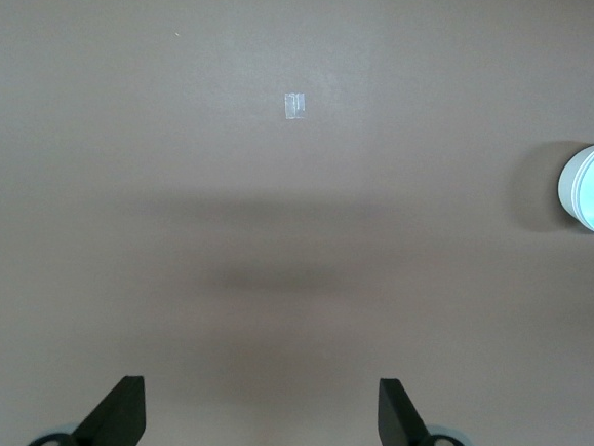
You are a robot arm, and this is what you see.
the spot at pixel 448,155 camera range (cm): 51
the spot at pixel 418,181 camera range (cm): 52
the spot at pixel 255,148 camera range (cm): 50
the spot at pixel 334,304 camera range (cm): 56
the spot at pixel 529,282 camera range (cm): 56
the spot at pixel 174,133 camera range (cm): 50
